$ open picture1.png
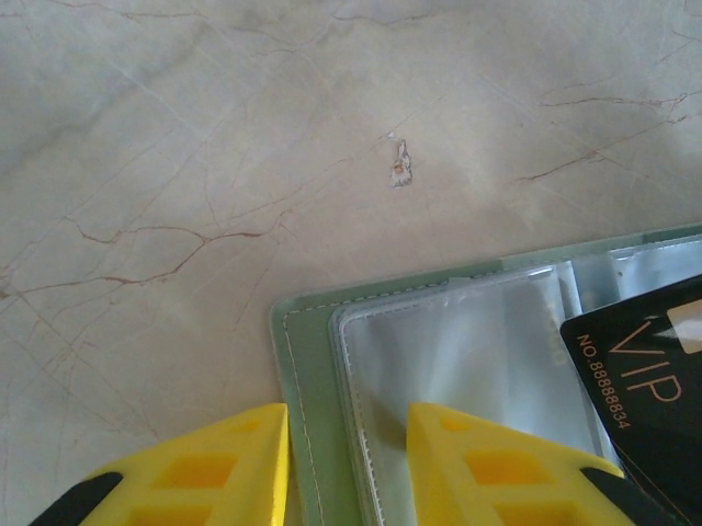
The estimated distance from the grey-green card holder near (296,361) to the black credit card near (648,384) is eight centimetres.
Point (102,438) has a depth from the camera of nine centimetres.
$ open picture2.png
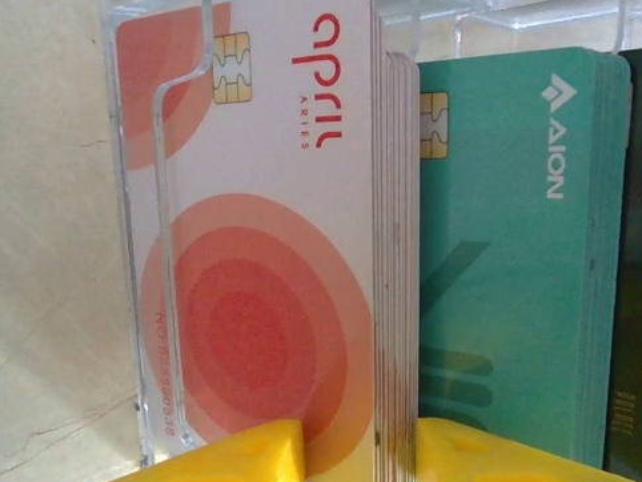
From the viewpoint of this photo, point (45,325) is ten centimetres away.
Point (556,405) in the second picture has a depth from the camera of eight centimetres.
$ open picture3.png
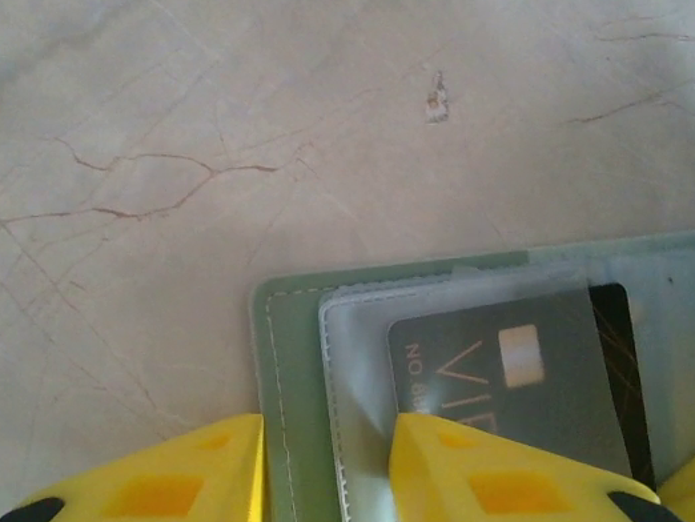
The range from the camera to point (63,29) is nine centimetres.
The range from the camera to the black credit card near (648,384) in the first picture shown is ten centimetres.
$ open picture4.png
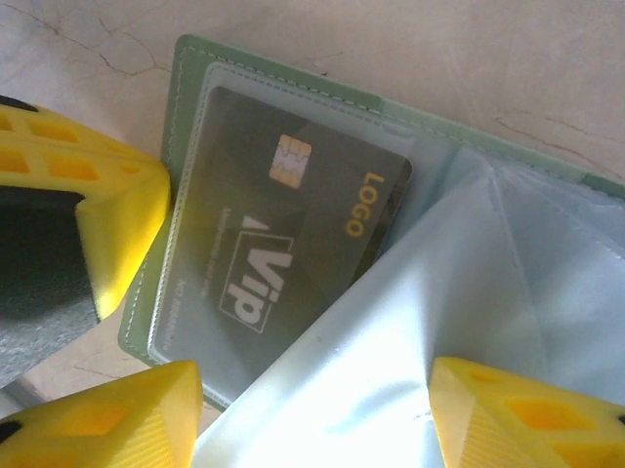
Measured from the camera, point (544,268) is eight centimetres away.
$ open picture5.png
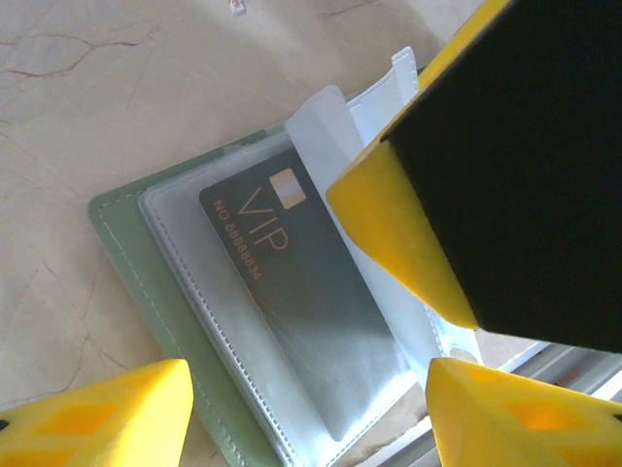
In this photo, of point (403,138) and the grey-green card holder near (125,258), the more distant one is the grey-green card holder near (125,258).
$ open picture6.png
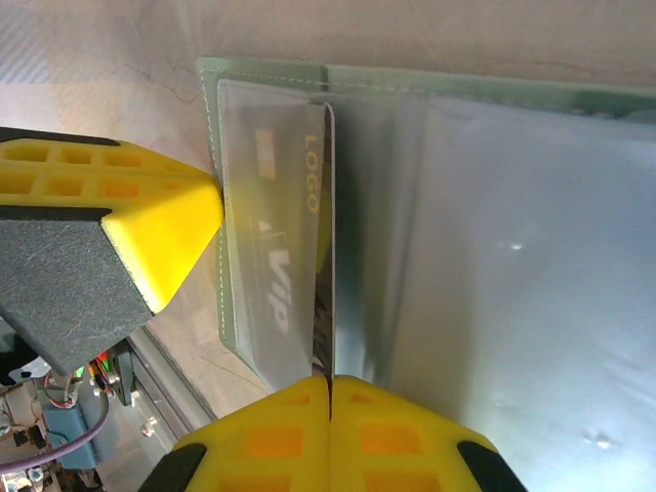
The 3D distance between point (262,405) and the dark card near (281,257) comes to four centimetres.
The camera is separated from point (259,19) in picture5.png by thirteen centimetres.
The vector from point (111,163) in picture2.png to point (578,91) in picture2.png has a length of nine centimetres.
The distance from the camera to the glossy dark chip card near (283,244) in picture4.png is ten centimetres.
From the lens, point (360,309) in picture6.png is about ten centimetres away.
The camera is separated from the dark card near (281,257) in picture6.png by eleven centimetres.
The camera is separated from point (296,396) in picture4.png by nine centimetres.
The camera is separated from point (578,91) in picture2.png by eight centimetres.
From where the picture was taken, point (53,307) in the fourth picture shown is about eight centimetres away.
